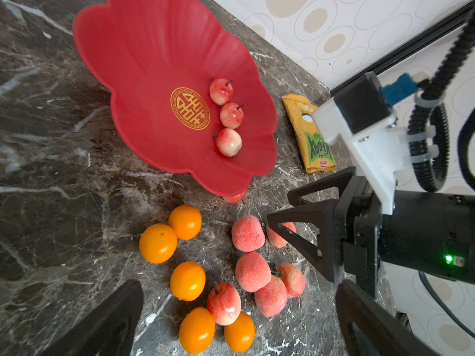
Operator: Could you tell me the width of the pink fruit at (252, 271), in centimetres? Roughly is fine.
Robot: roughly 4 cm
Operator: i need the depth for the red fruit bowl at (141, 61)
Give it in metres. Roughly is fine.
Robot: 0.24 m, roughly.
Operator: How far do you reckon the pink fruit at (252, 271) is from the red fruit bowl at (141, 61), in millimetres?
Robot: They're about 266 mm apart.
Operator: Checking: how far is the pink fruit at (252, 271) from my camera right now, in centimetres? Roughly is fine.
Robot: Close to 23 cm.
